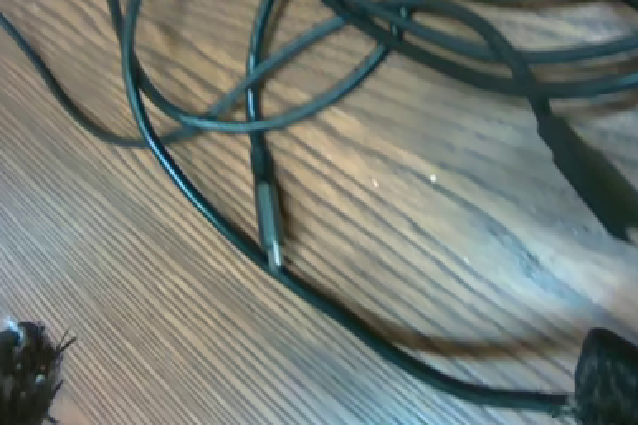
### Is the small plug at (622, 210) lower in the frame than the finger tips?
no

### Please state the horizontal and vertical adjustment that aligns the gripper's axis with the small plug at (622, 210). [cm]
right: 8 / up: 0

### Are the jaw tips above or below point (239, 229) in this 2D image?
below

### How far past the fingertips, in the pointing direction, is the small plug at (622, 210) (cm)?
5

